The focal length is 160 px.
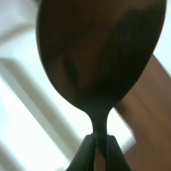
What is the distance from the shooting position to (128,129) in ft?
0.95

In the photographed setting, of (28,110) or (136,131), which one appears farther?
(136,131)

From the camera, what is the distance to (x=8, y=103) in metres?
0.29

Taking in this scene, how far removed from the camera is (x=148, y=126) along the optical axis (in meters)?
0.35

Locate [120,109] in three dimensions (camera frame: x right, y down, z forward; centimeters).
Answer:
(7.6, 5.2, 34.7)

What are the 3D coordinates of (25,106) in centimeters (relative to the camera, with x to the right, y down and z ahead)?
(-10.3, 3.7, 28.5)

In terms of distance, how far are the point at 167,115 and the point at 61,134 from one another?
24.9cm

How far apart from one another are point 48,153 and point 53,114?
0.231ft

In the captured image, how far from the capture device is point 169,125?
0.37 metres

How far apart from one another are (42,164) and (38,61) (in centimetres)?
19.1

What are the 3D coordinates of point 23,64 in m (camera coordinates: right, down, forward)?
(-0.112, -0.039, 0.303)

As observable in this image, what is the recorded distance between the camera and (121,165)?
59mm

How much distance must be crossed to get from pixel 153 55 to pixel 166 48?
0.04 meters

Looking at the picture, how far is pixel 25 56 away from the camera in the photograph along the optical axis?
305 millimetres

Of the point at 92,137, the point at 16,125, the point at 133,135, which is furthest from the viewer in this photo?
the point at 133,135

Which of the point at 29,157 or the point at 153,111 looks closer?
the point at 29,157

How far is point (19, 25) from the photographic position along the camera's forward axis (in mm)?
296

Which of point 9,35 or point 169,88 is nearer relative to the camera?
point 9,35

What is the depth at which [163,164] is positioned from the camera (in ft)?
1.15

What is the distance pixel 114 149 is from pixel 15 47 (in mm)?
278

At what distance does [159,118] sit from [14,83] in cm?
31.8

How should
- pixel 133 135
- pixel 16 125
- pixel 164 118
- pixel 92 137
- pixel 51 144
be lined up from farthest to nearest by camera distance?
1. pixel 164 118
2. pixel 133 135
3. pixel 16 125
4. pixel 51 144
5. pixel 92 137

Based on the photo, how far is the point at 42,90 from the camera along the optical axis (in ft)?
1.03
